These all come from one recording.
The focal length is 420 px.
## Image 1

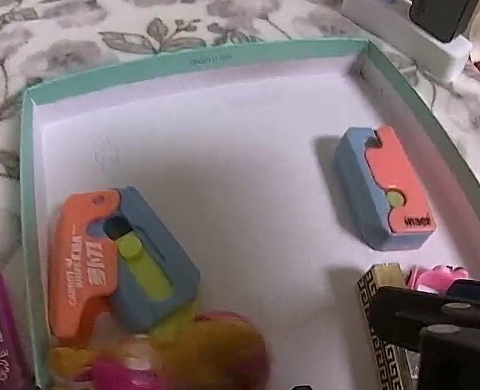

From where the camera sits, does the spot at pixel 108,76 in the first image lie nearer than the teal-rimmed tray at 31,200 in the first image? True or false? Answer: False
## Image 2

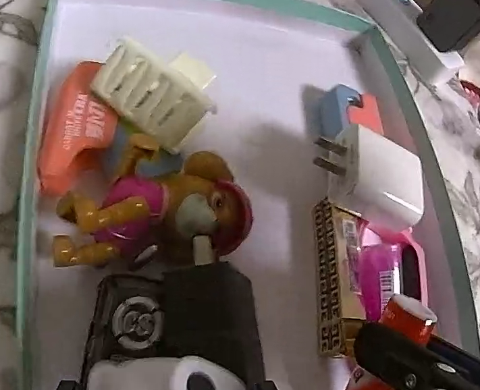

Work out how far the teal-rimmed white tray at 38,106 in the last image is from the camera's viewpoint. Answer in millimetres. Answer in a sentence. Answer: The teal-rimmed white tray at 38,106 in the last image lies at roughly 169mm from the camera.
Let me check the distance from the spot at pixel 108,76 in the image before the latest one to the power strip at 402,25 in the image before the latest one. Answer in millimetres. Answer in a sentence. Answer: The spot at pixel 108,76 in the image before the latest one and the power strip at 402,25 in the image before the latest one sit about 239mm from each other.
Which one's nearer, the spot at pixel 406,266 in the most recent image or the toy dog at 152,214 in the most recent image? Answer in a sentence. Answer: When the spot at pixel 406,266 in the most recent image and the toy dog at 152,214 in the most recent image are compared by distance to the camera, the closer is the toy dog at 152,214 in the most recent image.
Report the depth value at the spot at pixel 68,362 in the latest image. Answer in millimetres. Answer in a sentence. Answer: Looking through the camera, the spot at pixel 68,362 in the latest image is about 146mm away.
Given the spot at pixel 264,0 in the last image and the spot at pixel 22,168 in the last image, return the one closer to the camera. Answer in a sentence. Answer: From the camera's viewpoint, the closer of the spot at pixel 264,0 in the last image and the spot at pixel 22,168 in the last image is the spot at pixel 22,168 in the last image.
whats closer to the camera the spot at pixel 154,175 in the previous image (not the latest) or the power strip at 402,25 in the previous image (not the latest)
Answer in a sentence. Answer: When the spot at pixel 154,175 in the previous image (not the latest) and the power strip at 402,25 in the previous image (not the latest) are compared by distance to the camera, the closer is the spot at pixel 154,175 in the previous image (not the latest).
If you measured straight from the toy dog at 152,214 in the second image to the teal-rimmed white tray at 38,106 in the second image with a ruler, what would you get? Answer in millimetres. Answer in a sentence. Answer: Measured in 3D, the distance from the toy dog at 152,214 in the second image to the teal-rimmed white tray at 38,106 in the second image is 77mm.
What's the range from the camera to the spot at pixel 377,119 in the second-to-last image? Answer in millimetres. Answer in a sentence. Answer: The estimated depth of the spot at pixel 377,119 in the second-to-last image from the camera is 264mm.
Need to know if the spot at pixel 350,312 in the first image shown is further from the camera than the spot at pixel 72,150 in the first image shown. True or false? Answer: False
